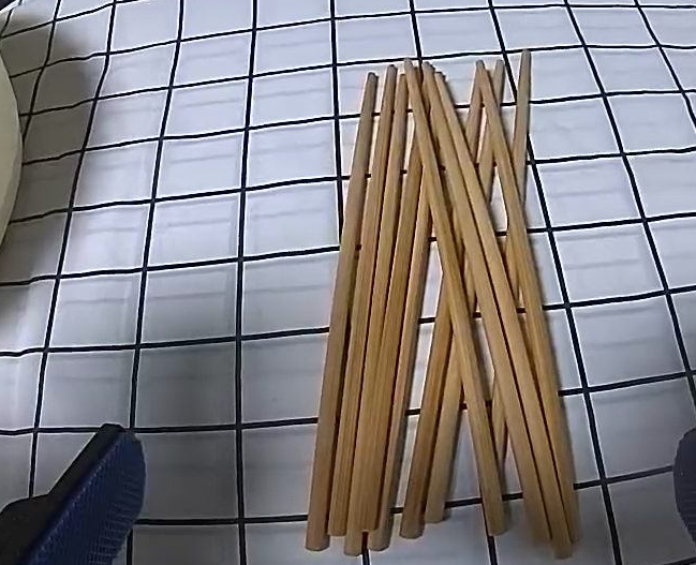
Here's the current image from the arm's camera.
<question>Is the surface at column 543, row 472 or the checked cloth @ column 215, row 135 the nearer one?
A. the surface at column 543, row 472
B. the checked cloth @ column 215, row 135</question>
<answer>A</answer>
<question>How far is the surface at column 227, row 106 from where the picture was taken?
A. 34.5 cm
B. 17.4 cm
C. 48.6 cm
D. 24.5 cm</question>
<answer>A</answer>
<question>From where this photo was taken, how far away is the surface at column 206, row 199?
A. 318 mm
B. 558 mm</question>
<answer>A</answer>
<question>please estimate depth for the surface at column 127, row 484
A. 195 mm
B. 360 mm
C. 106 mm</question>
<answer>C</answer>
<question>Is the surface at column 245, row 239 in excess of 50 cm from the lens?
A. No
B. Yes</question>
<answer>A</answer>
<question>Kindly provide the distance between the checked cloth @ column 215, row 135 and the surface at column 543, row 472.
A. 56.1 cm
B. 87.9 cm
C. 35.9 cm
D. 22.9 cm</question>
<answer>D</answer>
